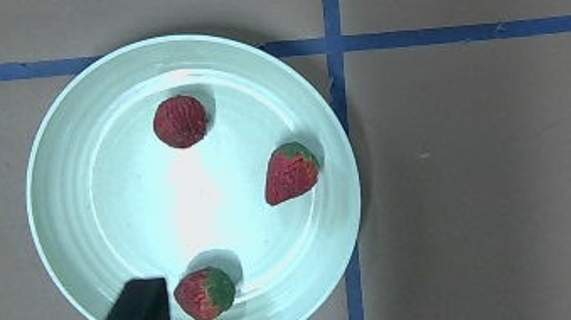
Q: From the TCP, which is closer: the strawberry @ (292,165) or the plate @ (127,208)?
A: strawberry
